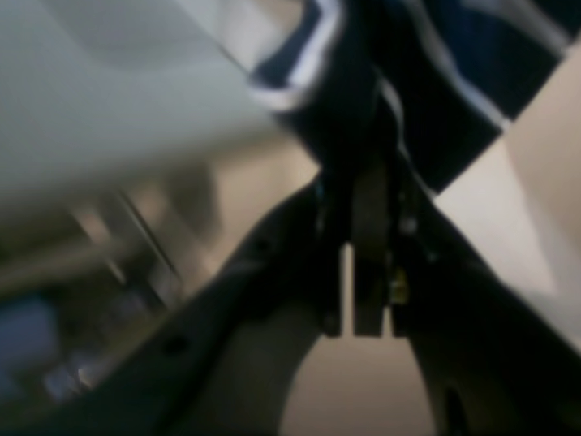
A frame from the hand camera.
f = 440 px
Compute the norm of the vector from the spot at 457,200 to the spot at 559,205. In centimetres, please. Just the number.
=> 6.0
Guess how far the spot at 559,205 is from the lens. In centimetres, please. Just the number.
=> 19.1
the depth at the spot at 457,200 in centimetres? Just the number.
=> 24.3
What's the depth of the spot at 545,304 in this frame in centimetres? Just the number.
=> 21.9
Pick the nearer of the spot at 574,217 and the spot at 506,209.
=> spot at 574,217
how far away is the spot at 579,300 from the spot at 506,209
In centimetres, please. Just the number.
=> 5.7
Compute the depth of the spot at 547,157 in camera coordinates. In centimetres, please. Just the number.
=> 18.7
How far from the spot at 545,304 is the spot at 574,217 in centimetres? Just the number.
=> 5.7
